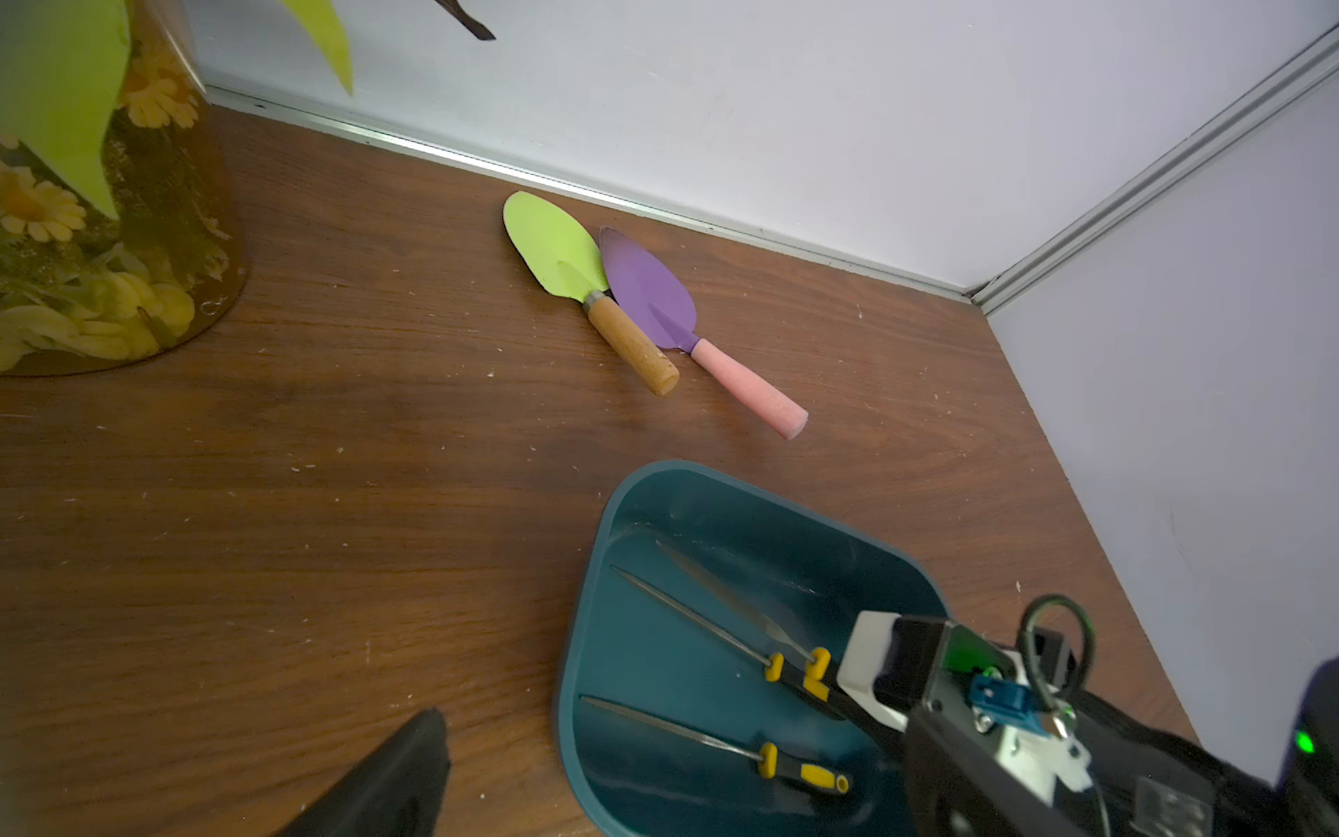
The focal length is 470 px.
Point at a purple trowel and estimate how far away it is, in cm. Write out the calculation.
Position in the image: (653, 298)
Endpoints: (599, 242), (790, 439)
Apparent size = sqrt((790 - 599)^2 + (439 - 242)^2) = 274 px
True size ≈ 20.9 cm
Distance = focal length * true size / apparent size = 470 * 20.9 / 274 = 35.9 cm
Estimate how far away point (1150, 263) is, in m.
0.562
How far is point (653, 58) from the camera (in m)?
0.347
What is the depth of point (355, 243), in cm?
29.6
